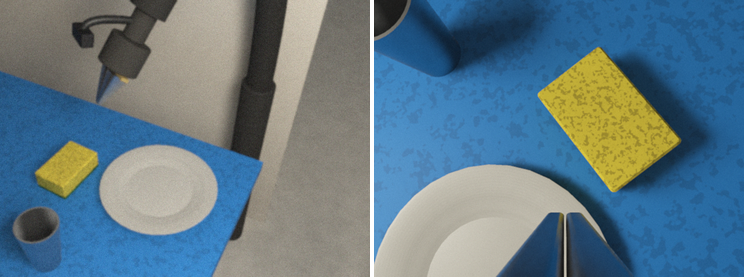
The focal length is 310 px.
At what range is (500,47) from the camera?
33.2 cm

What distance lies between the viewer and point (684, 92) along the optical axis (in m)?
0.296

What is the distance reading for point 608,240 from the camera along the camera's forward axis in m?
0.285

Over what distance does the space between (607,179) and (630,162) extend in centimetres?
2.3

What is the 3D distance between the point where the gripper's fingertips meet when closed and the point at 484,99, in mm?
237

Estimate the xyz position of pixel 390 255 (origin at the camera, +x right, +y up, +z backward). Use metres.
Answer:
(-0.161, -0.113, -0.299)

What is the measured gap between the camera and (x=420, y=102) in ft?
1.103

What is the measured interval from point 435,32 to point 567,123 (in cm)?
14.3

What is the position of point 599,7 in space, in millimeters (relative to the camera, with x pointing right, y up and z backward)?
(42, 136, -323)

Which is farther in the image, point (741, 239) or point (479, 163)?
point (479, 163)

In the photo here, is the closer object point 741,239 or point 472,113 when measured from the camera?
point 741,239

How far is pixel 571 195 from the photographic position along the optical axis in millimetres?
280

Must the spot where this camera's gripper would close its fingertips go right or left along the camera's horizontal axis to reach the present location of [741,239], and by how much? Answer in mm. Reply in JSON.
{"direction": "right", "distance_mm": 155}

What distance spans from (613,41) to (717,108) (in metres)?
0.118

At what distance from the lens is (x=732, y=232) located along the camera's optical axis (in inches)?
10.66

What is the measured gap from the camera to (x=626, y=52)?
0.311m

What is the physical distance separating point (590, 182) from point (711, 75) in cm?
15.2

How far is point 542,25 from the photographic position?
1.080 ft

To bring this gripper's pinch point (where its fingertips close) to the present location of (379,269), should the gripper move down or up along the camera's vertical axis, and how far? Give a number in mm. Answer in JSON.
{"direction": "down", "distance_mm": 95}

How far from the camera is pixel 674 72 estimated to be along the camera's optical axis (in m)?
0.300

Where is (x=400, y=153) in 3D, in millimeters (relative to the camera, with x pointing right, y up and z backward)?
(-168, -16, -330)

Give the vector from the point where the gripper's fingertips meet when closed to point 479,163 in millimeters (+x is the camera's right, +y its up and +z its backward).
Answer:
(-83, 4, -201)

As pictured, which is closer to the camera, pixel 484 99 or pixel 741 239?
pixel 741 239

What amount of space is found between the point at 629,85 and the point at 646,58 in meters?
0.061

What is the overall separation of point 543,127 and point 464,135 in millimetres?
84
